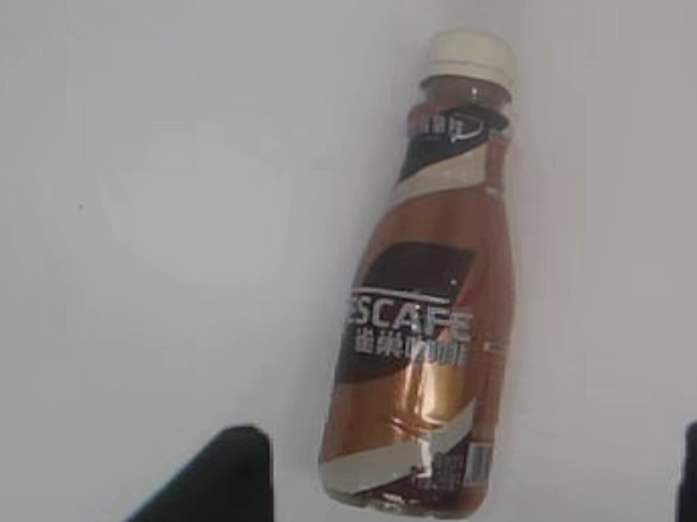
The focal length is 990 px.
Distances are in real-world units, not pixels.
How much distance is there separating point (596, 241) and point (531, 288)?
0.101ft

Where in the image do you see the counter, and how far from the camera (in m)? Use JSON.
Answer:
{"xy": [51, 245], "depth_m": 0.380}

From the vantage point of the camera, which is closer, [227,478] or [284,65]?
[227,478]

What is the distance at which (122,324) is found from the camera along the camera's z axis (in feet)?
1.24

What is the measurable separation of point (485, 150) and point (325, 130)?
73 mm

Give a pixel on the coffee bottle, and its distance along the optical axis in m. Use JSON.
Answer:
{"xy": [424, 316], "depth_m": 0.316}

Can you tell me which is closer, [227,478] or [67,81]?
[227,478]

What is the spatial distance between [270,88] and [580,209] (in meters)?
0.13

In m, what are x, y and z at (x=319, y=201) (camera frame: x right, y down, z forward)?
(-0.011, -0.023, 0.377)

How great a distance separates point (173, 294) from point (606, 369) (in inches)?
6.45

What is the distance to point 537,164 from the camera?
37.6 cm

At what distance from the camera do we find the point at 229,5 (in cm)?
38.5

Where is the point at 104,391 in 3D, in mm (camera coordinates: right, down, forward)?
(-87, 47, 375)

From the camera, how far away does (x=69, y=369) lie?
37.6 centimetres

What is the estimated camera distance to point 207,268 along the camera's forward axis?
37.7 centimetres

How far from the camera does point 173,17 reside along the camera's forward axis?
385 millimetres

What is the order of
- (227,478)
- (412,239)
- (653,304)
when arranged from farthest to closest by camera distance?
(653,304), (412,239), (227,478)

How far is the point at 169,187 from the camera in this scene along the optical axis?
14.96 inches

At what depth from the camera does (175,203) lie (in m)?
0.38
